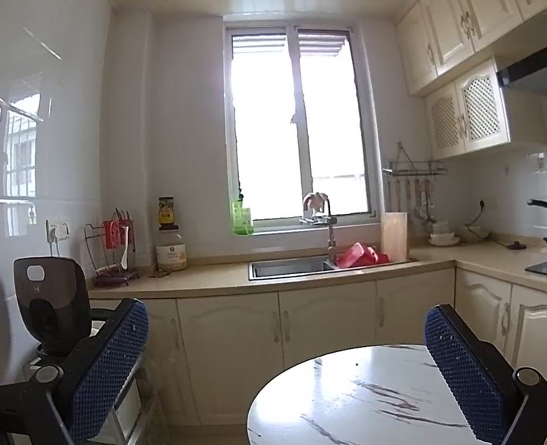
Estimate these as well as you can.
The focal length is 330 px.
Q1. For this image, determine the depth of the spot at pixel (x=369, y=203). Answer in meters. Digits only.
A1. 2.058

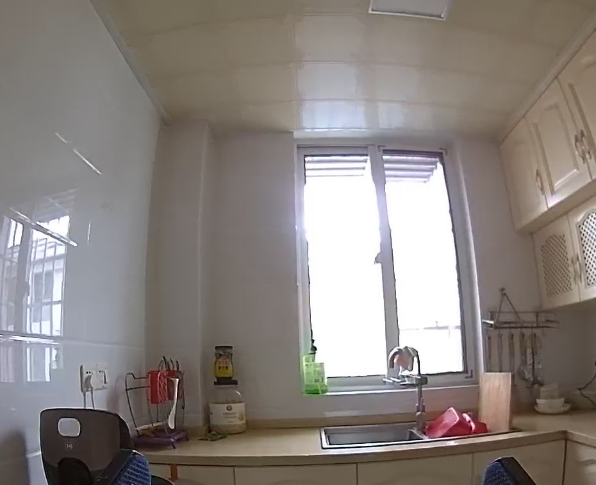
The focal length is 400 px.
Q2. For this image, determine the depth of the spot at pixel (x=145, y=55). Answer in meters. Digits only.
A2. 1.583

